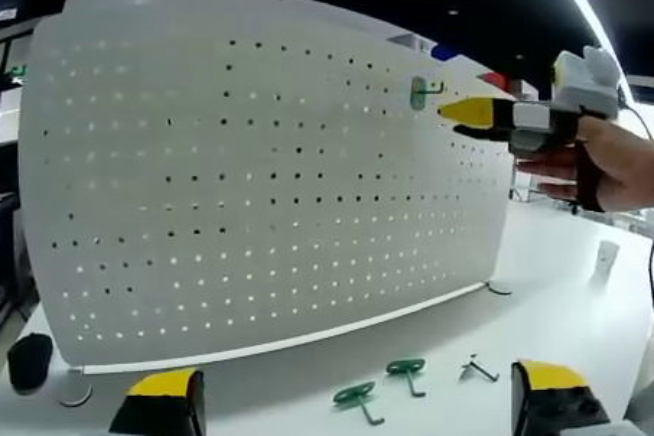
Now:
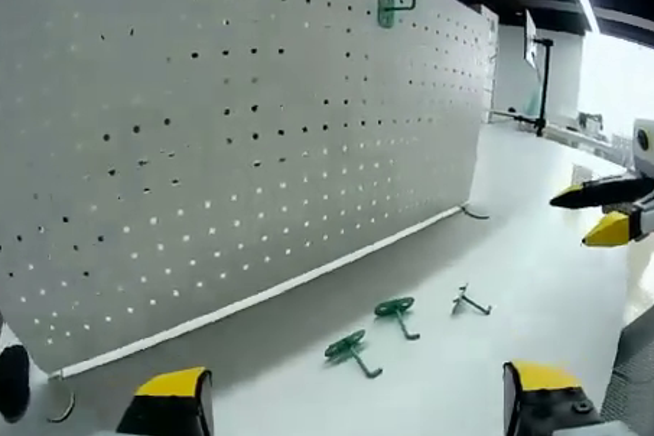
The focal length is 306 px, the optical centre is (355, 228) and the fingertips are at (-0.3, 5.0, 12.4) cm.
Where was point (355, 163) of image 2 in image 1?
[383, 234]
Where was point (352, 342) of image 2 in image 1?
[361, 392]
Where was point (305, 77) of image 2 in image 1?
[343, 152]
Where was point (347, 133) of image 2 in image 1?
[377, 205]
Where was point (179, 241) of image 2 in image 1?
[219, 280]
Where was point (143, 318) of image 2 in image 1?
[173, 340]
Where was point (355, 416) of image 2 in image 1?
out of view
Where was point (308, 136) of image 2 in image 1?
[342, 205]
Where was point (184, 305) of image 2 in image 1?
[212, 337]
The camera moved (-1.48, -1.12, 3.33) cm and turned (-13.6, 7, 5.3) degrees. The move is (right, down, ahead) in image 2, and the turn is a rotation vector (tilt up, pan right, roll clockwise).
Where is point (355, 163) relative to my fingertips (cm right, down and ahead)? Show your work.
Same point in image 1: (383, 234)
Lens distortion: too large to triangulate
Depth by eye: about 34.7 cm
Right of the camera = (x - centre x) * depth / focal length = (355 - 355) * 34.7 / 306 = 0.0 cm
Down from the camera = (y - centre y) * depth / focal length = (163 - 228) * 34.7 / 306 = -7.4 cm
Offset = (right, down, depth) - fingertips = (0.0, -7.4, 34.7) - (-0.3, 5.0, 12.4) = (0.3, -12.4, 22.3) cm
Between the fingers? no
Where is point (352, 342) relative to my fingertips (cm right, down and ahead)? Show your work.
Same point in image 1: (361, 392)
Lens distortion: too large to triangulate
Depth by eye: about 27.0 cm
Right of the camera: about -0.3 cm
Down from the camera: about 10.5 cm
Offset = (right, down, depth) - fingertips = (-0.3, 10.5, 27.0) - (-0.3, 5.0, 12.4) = (0.0, 5.5, 14.6) cm
Between the fingers? no
